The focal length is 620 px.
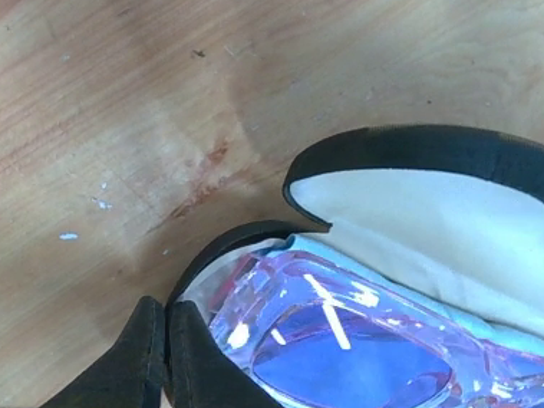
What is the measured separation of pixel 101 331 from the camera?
0.490 ft

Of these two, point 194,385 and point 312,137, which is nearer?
point 194,385

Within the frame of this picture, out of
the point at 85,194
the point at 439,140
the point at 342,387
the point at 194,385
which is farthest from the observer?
the point at 342,387

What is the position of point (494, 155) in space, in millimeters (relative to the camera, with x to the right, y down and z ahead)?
(35, -8, 107)

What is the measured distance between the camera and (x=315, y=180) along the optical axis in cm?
12.3

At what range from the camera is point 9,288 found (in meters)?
0.134

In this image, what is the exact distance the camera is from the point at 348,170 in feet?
0.381

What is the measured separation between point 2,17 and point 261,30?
0.198 ft

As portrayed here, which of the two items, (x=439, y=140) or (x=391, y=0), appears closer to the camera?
(x=439, y=140)

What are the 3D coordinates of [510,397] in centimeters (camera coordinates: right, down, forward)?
(6.3, 5.2, 17.5)

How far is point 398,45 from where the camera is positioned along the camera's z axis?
17.3cm

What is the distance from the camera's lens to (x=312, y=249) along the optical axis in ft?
0.512

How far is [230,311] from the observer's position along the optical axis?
0.498 ft

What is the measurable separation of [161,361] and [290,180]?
1.83 inches

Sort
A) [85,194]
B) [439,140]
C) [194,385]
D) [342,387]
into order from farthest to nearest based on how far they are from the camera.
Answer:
[342,387] → [85,194] → [439,140] → [194,385]

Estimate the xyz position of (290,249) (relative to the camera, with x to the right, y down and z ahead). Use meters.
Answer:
(0.004, 0.011, 0.155)

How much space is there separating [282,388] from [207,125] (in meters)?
0.069

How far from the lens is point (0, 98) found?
123mm

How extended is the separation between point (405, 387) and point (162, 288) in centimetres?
7.0

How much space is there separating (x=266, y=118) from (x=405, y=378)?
3.06 inches

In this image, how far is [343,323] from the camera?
162mm

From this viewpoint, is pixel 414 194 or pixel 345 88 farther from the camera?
pixel 345 88
